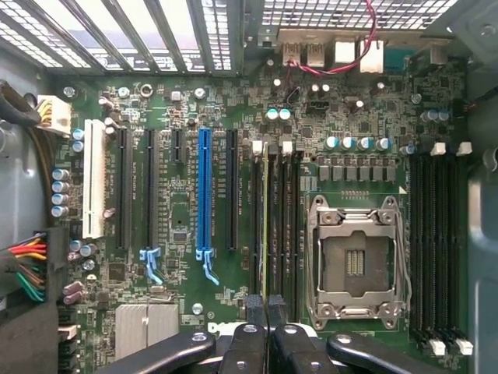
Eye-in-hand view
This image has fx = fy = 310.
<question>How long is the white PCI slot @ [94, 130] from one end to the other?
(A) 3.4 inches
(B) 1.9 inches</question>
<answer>(A)</answer>
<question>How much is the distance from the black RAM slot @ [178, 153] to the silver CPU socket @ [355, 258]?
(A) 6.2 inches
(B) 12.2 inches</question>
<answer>(A)</answer>
